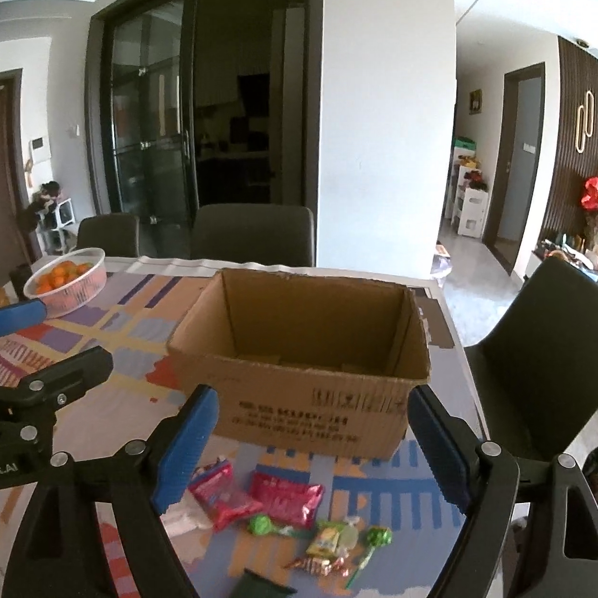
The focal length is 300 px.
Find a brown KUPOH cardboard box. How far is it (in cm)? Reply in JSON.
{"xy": [309, 391], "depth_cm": 23.3}
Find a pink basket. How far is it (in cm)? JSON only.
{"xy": [65, 299], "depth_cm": 49.4}
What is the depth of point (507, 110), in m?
2.162
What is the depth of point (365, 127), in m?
1.109
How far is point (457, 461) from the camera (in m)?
0.069
